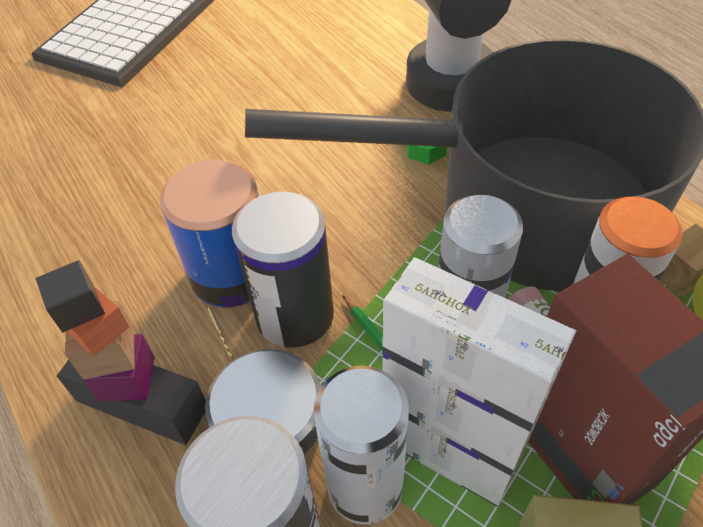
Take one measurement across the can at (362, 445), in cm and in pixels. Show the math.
Actual size: about 4.8 cm
Edges: (319, 445), (405, 445)
Apparent size = 405 - 319 = 86 px
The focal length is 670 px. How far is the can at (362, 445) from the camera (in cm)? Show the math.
Depth = focal length * actual size / apparent size = 670 * 4.8 / 86 = 37.4 cm
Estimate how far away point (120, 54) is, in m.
0.78
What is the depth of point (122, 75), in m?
0.76
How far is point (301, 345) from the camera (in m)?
0.54
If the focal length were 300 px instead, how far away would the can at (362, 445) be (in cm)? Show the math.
Depth = focal length * actual size / apparent size = 300 * 4.8 / 86 = 16.7 cm
